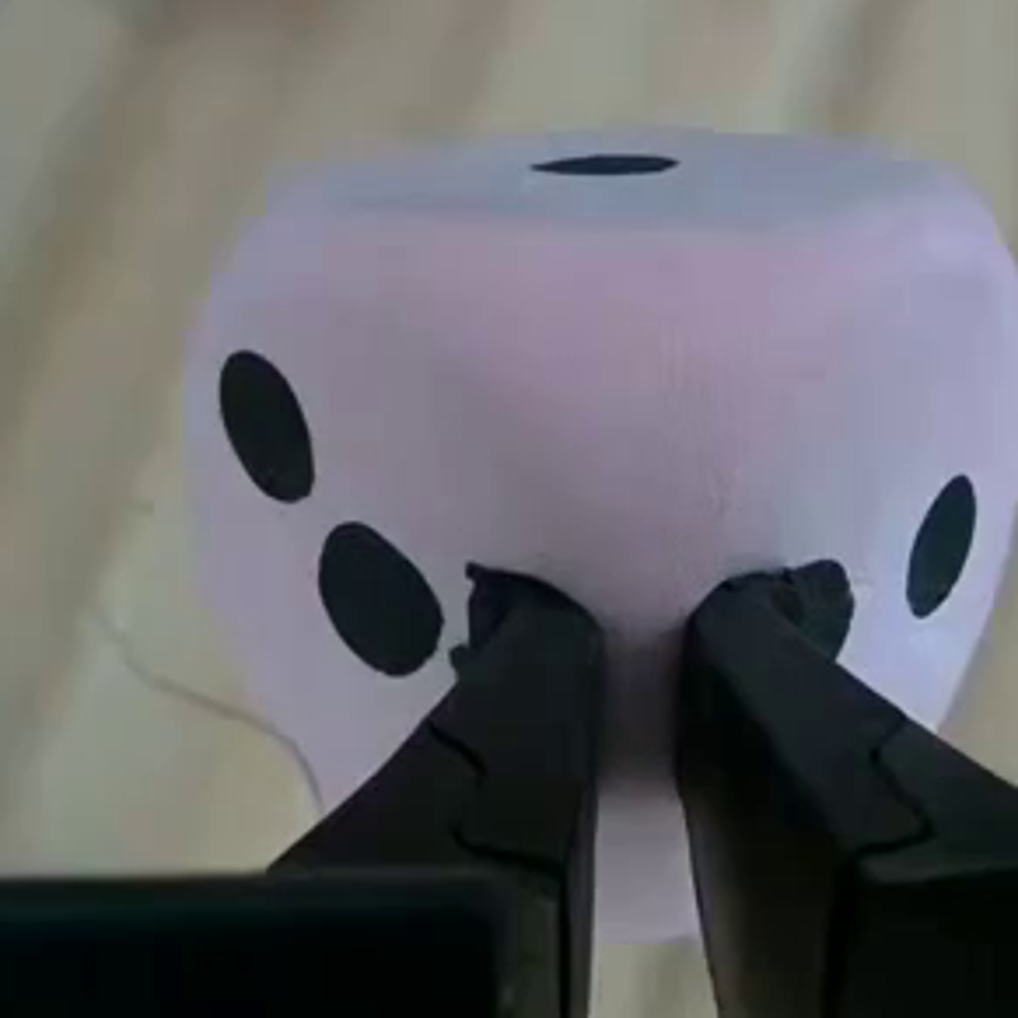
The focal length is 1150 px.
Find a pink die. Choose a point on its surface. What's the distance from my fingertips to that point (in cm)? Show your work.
Where the fingertips would meet: pixel (649, 641), depth ≈ 10.9 cm
Pink die: pixel (620, 362), depth ≈ 9.4 cm
Ahead = object depth − fingertip depth = 9.4 − 10.9 = -1.5 cm
Right of the fingertips ≈ -0.4 cm
Down from the fingertips ≈ -2.5 cm
Straight-line distance = √(ahead² + right² + down²) = √((-1.5)² + (-0.4)² + (-2.5)²) = 2.9 cm
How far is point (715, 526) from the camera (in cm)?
9.5
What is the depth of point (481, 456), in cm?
10.0
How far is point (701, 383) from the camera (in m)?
0.094
